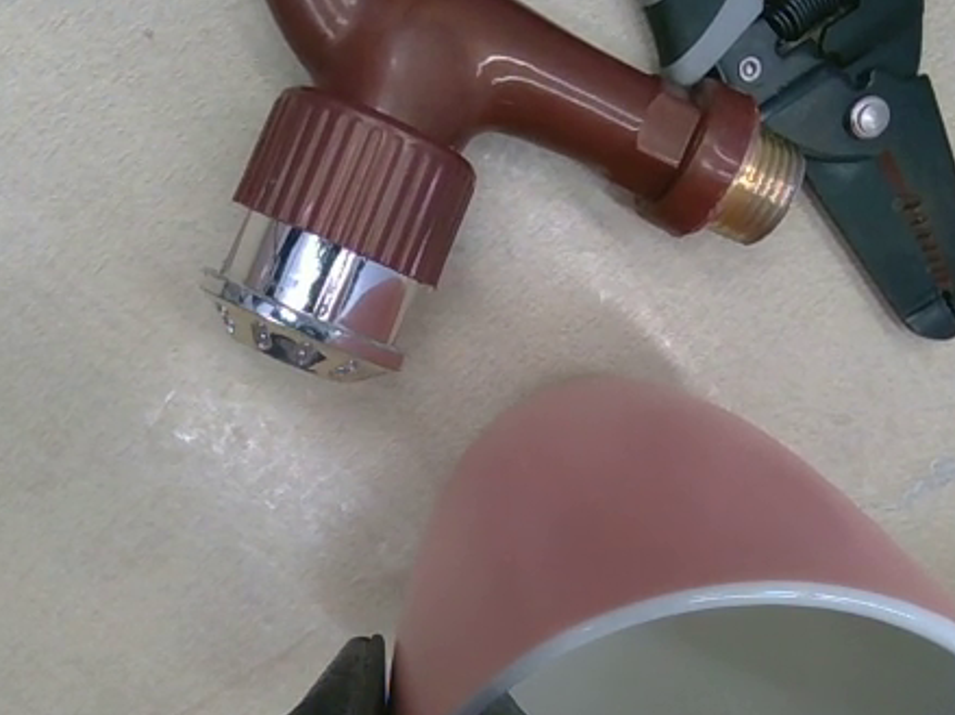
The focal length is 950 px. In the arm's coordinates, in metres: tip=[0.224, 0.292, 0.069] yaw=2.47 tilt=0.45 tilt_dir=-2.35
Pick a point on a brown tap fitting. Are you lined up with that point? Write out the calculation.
Brown tap fitting: at (436, 59)
Spot straight below the gripper: (415, 652)
Gap right in the image ≈ 0.005 m
Gap up in the image ≈ 0.088 m
Image right, in the arm's axes = (cos(yaw), sin(yaw)) = (cos(2.47), sin(2.47)) = (-0.783, 0.622)
Image up, in the arm's axes = (-sin(yaw), cos(yaw)) = (-0.622, -0.783)
Move = gap right × image right + gap up × image up = 0.005 × (-0.783, 0.622) + 0.088 × (-0.622, -0.783) = (-0.059, -0.066) m
Goal = tip + move = (0.224, 0.292) + (-0.059, -0.066) = (0.165, 0.226) m
Length of the move = √((-0.059)² + (-0.066)²) = 0.089 m
Lined up (within 0.02 m)? 0.089 ≥ 0.02, so no
